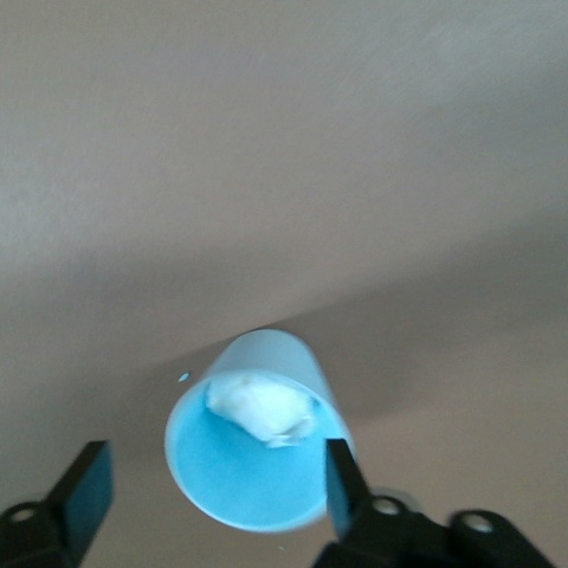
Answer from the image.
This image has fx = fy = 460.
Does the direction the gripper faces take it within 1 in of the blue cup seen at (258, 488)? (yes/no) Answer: No.
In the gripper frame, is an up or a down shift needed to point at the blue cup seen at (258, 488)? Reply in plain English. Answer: In the gripper's frame, pointing straight at the blue cup seen at (258, 488) requires the gripper to move down.
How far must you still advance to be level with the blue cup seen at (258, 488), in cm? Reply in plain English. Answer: The approach-axis offset between the TCP and the blue cup seen at (258, 488) is 5.0 cm.
